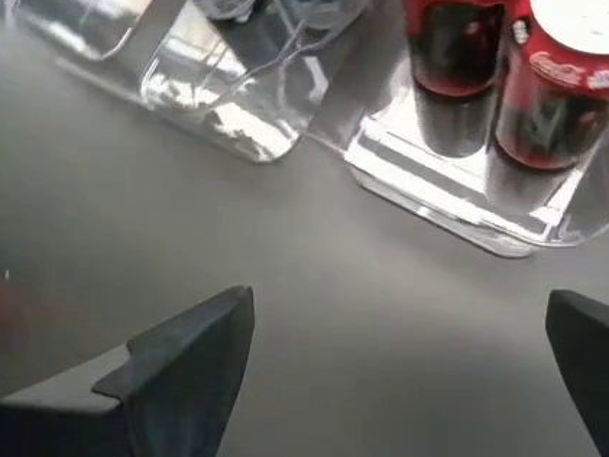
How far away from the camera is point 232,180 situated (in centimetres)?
35.1

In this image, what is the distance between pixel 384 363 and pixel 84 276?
229mm

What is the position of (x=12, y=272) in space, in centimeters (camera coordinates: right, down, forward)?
(-22.3, 3.4, 38.6)

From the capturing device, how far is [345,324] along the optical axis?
11.95 inches

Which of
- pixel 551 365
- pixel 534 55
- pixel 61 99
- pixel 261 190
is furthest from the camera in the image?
pixel 61 99

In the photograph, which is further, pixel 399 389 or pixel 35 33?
pixel 35 33

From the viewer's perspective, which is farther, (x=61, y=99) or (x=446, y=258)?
(x=61, y=99)

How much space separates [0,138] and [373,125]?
31.8 centimetres

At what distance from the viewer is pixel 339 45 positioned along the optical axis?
350 millimetres

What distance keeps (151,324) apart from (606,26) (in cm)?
31.9

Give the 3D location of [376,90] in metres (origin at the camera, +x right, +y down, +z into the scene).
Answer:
(0.053, -0.100, 0.334)

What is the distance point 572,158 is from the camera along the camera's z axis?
25.9cm

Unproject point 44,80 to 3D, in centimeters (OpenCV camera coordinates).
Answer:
(-22.1, -12.7, 42.4)

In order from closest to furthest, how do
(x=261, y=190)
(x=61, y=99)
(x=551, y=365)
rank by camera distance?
1. (x=551, y=365)
2. (x=261, y=190)
3. (x=61, y=99)

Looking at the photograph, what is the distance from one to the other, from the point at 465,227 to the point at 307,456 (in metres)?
0.174

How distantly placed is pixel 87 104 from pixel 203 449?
15.15 inches

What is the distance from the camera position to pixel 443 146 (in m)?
0.311

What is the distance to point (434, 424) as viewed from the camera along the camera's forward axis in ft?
0.902

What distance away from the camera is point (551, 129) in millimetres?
227

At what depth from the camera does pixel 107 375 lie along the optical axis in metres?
0.068

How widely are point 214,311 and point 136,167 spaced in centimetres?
31.2

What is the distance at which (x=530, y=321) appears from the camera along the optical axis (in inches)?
10.70
